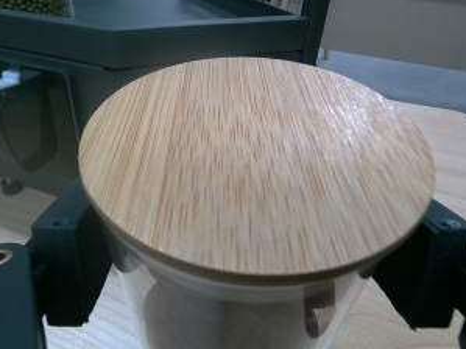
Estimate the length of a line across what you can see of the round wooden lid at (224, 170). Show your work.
Real size ≈ 6.7 cm
Edge pixels: (80, 170), (434, 170)
Size in the image = 434 - 80 = 354 px
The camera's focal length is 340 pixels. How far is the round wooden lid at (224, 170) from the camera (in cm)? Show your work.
Distance = focal length * real size / size in the image = 340 * 6.7 / 354 = 6.4 cm
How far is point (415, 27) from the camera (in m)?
1.425
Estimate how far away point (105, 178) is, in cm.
6.2
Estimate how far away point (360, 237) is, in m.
0.053
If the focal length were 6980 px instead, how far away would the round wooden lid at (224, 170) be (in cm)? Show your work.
Distance = focal length * real size / size in the image = 6980 * 6.7 / 354 = 132.1 cm
